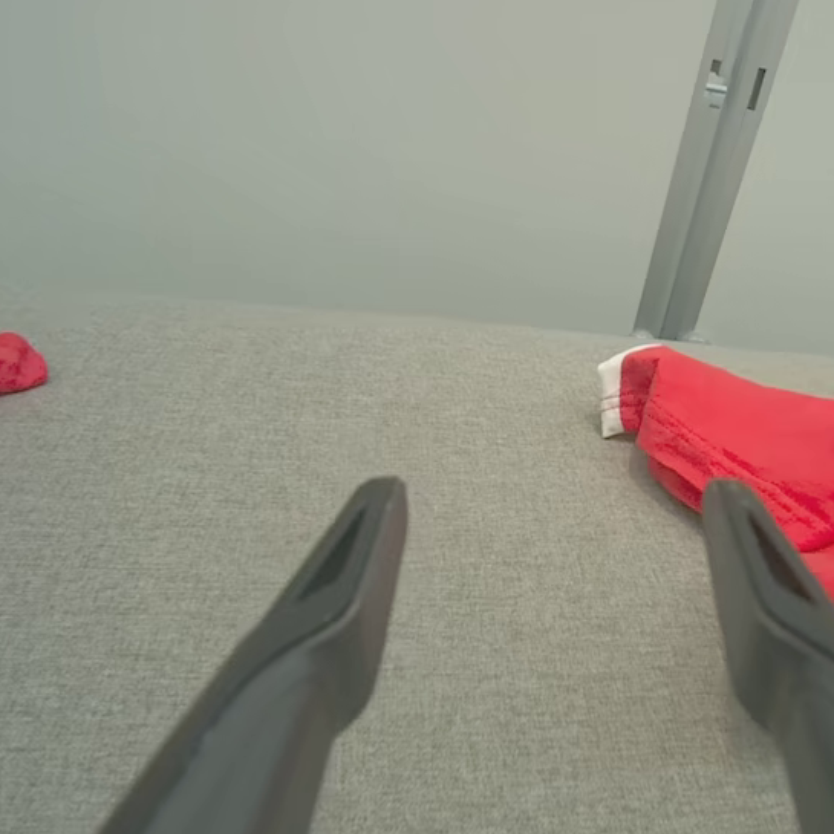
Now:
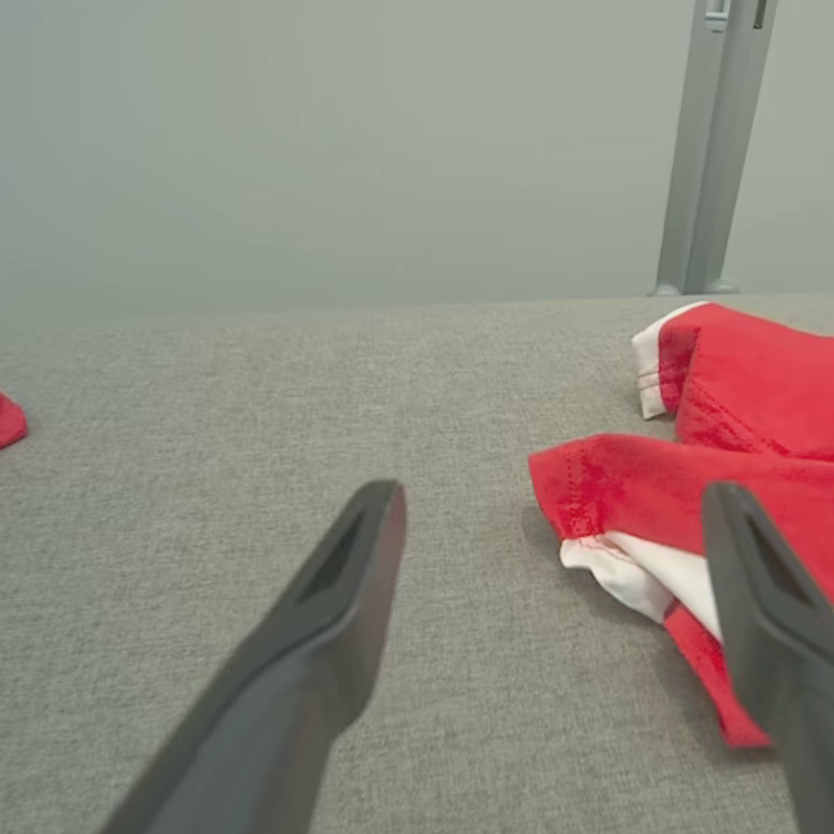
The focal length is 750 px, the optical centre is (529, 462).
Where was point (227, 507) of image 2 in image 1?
[223, 464]
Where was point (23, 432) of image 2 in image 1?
[43, 379]
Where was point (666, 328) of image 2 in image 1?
[628, 358]
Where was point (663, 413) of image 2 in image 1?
[621, 433]
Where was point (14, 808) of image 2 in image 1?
[18, 684]
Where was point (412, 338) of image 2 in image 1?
[402, 344]
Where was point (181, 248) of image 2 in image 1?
[191, 238]
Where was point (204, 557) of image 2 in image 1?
[200, 503]
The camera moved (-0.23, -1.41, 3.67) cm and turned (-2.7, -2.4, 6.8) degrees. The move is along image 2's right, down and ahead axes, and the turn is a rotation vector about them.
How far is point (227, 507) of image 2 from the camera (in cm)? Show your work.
Same point in image 1: (223, 464)
Lens distortion: small
Corrected for the turn = (223, 464) rotated by (2.7, 2.4, -6.8) degrees = (259, 463)
Disparity in y = 463 - 507 = -44 px
Pixels from centre = 463 - 462 = 1 px
Depth = (focal length × move down - pixels from centre × move ahead) / disparity = (750 × (-1.41) - 1 × 3.67) / (-44) = (-1057.5 - 3.67) / (-44) = -1061.17 / (-44) = 24.1 cm
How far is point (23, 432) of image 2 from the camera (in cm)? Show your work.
Same point in image 1: (43, 379)
Lens distortion: small
Corrected for the turn = (43, 379) rotated by (2.7, 2.4, -6.8) degrees = (76, 401)
Disparity in x = 76 - 23 = 53 px
Pixels from centre = 76 - 529 = -453 px
Depth = (focal length × move right - pixels from centre × move ahead) / disparity = (750 × (-0.23) - (-453) × 3.67) / 53 = (-172.5 - (-1662.51)) / 53 = 1490.01 / 53 = 28.1 cm
